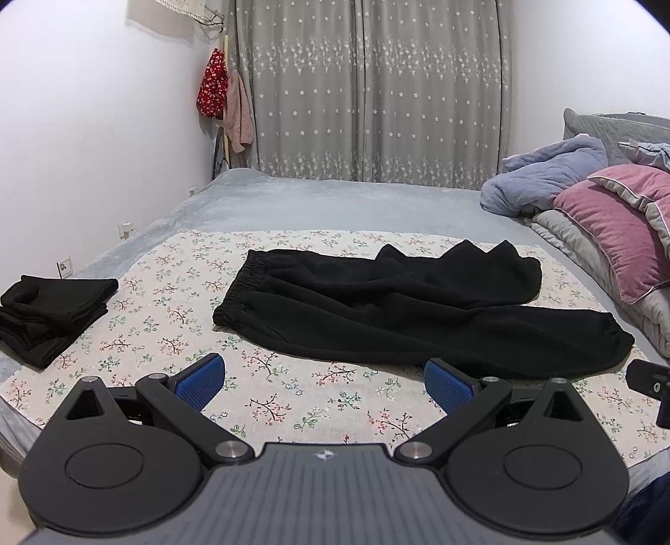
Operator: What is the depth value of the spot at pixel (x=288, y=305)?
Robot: 494 millimetres
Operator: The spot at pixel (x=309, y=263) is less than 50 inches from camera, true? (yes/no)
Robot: yes
